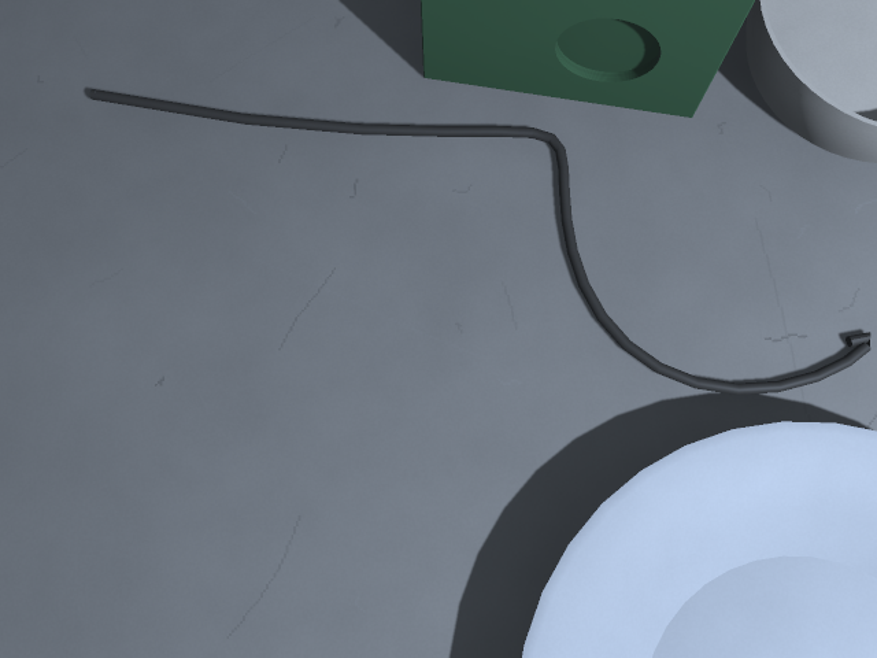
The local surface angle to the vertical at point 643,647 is 64°.
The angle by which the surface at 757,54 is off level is 79°.
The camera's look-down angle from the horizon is 74°.
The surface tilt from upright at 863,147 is 11°.
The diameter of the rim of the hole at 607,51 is 3.2cm.
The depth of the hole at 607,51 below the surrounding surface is 0.4cm.
